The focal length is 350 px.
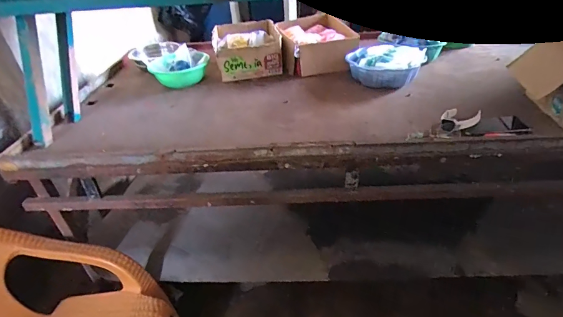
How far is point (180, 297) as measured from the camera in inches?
57.07

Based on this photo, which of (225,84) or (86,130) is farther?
(225,84)

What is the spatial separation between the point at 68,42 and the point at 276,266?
108.9 cm

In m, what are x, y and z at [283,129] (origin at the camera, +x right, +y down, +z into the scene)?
(0.007, -0.093, 1.127)

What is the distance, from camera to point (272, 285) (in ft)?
4.28

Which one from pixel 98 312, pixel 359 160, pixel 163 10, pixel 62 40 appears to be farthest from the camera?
pixel 163 10

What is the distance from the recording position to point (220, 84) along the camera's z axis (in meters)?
1.43

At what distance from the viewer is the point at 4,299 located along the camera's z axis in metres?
1.07

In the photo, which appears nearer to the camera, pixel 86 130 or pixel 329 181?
pixel 329 181

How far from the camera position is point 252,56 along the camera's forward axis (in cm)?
136.9

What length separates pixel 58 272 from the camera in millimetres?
1175

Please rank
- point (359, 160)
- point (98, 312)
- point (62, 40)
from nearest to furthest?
point (359, 160), point (98, 312), point (62, 40)

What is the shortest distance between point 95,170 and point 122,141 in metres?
0.13

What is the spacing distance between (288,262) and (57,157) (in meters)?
0.82

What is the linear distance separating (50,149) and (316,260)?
36.02 inches

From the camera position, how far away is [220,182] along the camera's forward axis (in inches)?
62.65

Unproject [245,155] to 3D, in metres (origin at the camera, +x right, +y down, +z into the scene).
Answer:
(-0.099, -0.008, 0.963)

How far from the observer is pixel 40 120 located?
1.08 meters

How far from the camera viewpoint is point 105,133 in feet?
3.68

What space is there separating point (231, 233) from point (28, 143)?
73.5cm

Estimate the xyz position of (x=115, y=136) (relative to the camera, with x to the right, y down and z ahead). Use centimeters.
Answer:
(-52.5, -6.8, 111.3)

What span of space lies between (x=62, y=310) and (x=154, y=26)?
6.971 feet
